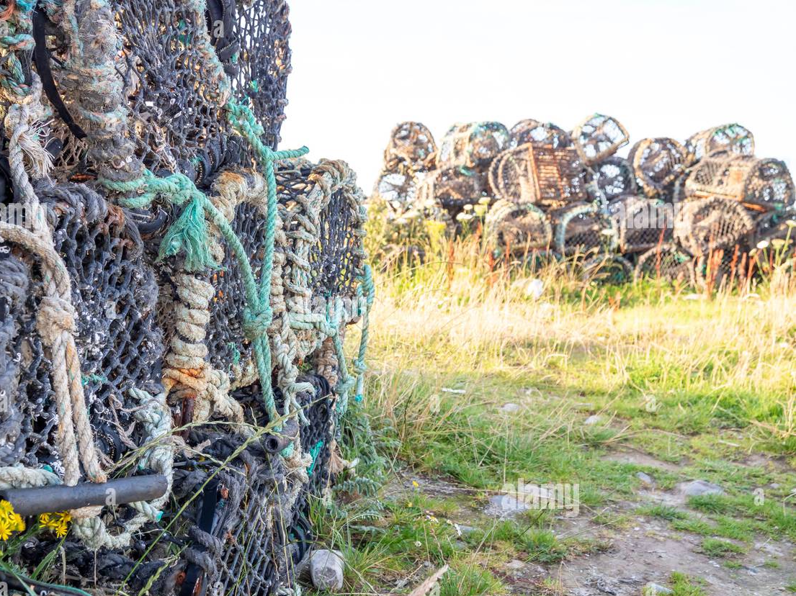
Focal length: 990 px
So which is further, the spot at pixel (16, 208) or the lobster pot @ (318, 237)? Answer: The lobster pot @ (318, 237).
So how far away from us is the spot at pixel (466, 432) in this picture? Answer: 2.61 m.
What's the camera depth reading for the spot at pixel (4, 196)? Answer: 1.23 m.
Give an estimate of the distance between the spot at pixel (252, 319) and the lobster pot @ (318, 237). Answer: 0.36 m.
